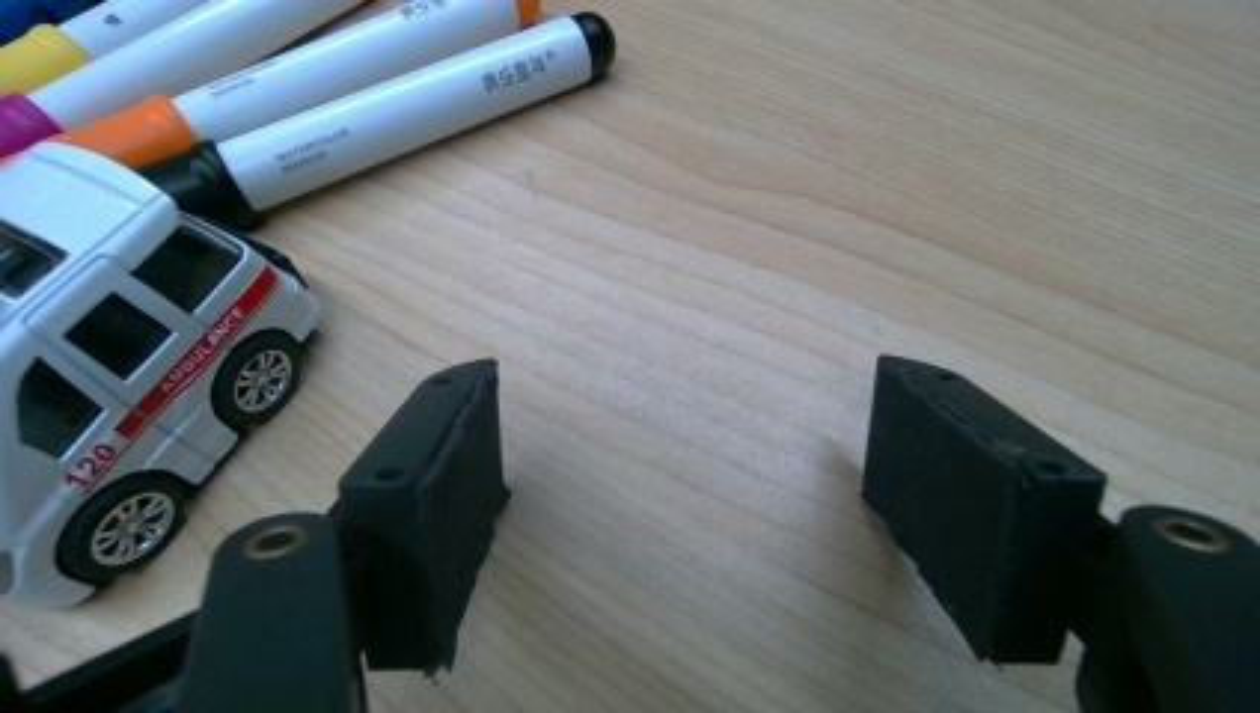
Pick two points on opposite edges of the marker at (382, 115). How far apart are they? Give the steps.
Real size ≈ 1.5 cm
Edges: (372, 86), (397, 156)
Size in pixels = √((397 − 372)² + (156 − 86)²) = 74 px
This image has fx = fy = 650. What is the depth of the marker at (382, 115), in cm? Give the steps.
Distance = focal length × real size ÷ size in pixels = 650 × 1.5 ÷ 74 = 13.2 cm
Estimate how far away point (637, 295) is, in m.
0.128
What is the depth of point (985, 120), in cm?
15.4
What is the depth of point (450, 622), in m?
0.069
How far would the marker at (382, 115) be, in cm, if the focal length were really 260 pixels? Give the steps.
Distance = focal length × real size ÷ size in pixels = 260 × 1.5 ÷ 74 = 5.3 cm
